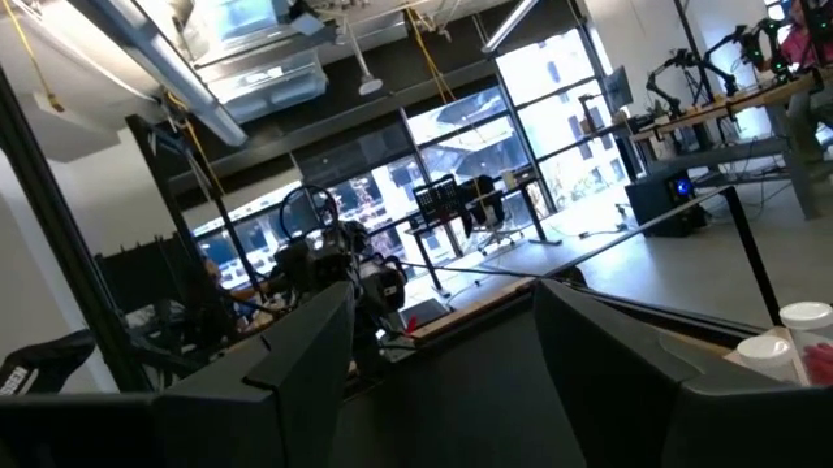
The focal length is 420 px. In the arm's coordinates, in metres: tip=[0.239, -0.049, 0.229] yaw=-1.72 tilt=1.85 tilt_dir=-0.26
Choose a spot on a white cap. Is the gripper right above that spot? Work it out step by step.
White cap: at (764, 352)
Where the gripper would land: below the picture
Offset right in the picture ≈ 0.161 m
Offset up in the picture ≈ 0.137 m
Picture right, in the arm's axes = (cos(yaw), sin(yaw)) = (cos(-1.72), sin(-1.72)) = (-0.149, -0.989)
Picture up, in the arm's axes = (-sin(yaw), cos(yaw)) = (0.989, -0.149)
Move = offset right × picture right + offset up × picture up = 0.161 × (-0.149, -0.989) + 0.137 × (0.989, -0.149) = (0.112, -0.180) m
Goal = tip + move = (0.239, -0.049) + (0.112, -0.180) = (0.351, -0.229) m
Distance to move = √(0.112² + (-0.180)²) = 0.212 m
Lined up (within 0.02 m)? 0.212 ≥ 0.02, so no
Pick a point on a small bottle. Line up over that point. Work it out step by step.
Small bottle: at (805, 316)
Where the gripper would land: below the picture
Offset right in the picture ≈ 0.207 m
Offset up in the picture ≈ 0.158 m
Picture right, in the arm's axes = (cos(yaw), sin(yaw)) = (cos(-1.72), sin(-1.72)) = (-0.149, -0.989)
Picture up, in the arm's axes = (-sin(yaw), cos(yaw)) = (0.989, -0.149)
Move = offset right × picture right + offset up × picture up = 0.207 × (-0.149, -0.989) + 0.158 × (0.989, -0.149) = (0.125, -0.228) m
Goal = tip + move = (0.239, -0.049) + (0.125, -0.228) = (0.364, -0.277) m
Distance to move = √(0.125² + (-0.228)²) = 0.260 m
Lined up to begin with (within 0.02 m)? 0.260 ≥ 0.02, so no
